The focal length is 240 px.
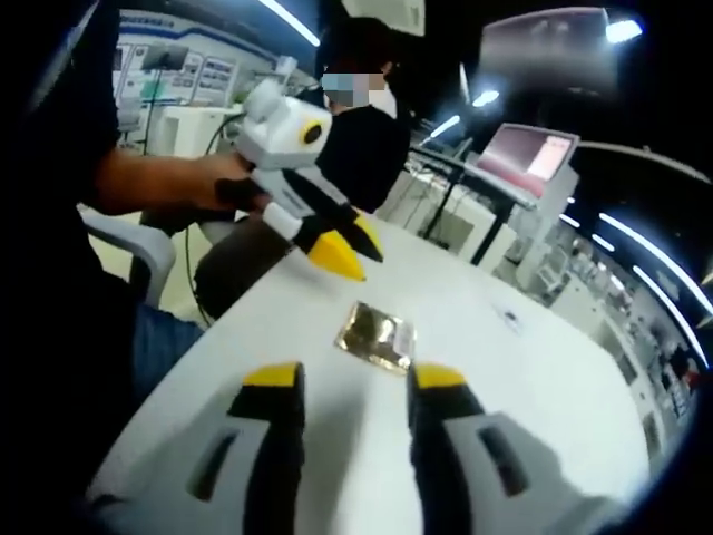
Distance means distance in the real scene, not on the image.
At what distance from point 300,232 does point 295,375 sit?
12.0 cm

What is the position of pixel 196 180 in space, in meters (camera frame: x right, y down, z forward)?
(-0.160, -0.084, 0.185)

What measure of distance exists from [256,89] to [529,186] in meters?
0.61

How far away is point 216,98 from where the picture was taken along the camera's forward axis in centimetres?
340.5

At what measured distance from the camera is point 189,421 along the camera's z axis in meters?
0.08

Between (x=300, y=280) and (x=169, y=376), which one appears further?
(x=300, y=280)

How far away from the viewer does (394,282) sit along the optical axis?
27.1 cm

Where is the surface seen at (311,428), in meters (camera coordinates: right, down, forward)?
(-0.025, 0.092, 0.105)

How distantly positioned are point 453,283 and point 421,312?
124 mm

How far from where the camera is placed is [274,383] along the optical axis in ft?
0.28

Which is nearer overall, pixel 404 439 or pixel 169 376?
pixel 169 376

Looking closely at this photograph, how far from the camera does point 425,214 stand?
1701 millimetres

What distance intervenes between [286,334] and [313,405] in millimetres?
54

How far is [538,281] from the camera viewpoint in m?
2.62

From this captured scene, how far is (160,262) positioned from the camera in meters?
0.28

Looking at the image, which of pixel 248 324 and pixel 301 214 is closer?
pixel 248 324

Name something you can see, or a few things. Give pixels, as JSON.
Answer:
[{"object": "seated person", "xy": [357, 144]}]

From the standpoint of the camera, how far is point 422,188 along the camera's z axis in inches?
64.61
